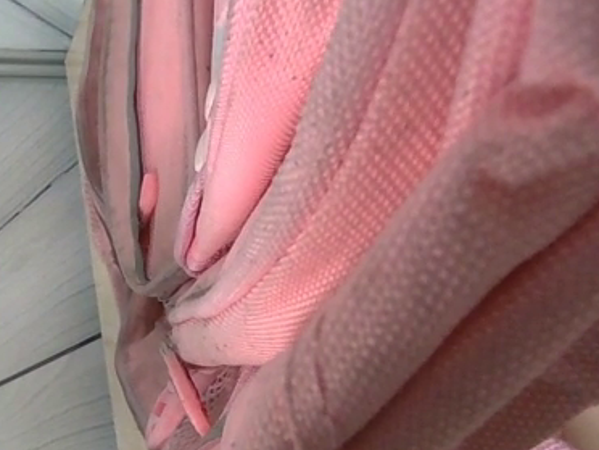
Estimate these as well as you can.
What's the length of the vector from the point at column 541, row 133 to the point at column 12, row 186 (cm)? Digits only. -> 82.3
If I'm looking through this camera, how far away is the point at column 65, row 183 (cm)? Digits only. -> 80.5
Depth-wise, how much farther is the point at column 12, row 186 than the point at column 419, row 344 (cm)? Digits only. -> 72.1
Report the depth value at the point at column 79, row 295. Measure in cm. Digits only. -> 78.2
